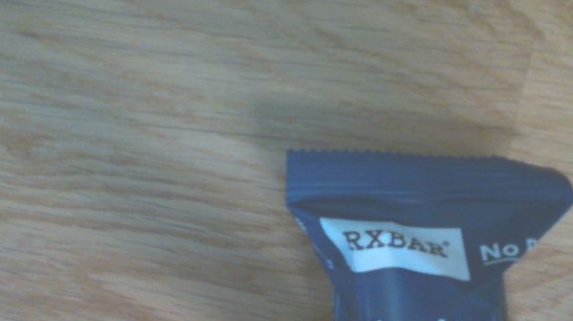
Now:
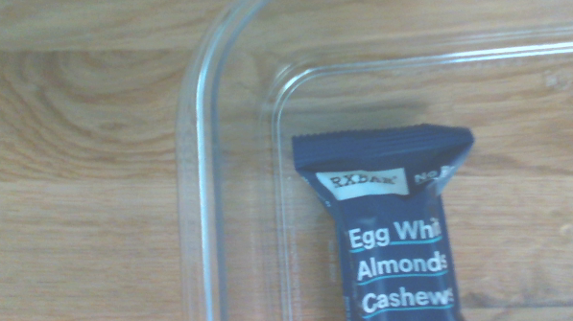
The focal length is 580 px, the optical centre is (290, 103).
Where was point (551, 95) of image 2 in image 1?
out of view
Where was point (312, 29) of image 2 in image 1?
out of view
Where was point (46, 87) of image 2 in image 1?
out of view
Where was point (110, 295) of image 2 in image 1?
out of view
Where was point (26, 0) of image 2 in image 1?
out of view
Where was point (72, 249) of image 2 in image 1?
out of view
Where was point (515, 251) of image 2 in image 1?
out of view
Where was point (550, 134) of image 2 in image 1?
out of view
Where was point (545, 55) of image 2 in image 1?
out of view
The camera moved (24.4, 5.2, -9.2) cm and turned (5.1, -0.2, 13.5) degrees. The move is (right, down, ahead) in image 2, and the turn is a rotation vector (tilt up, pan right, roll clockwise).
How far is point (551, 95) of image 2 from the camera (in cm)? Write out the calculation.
In image 1: out of view, so can't triangulate
Depth by eye: about 23.7 cm
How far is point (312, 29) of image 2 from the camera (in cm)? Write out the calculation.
In image 1: out of view, so can't triangulate
Depth by eye: about 23.8 cm
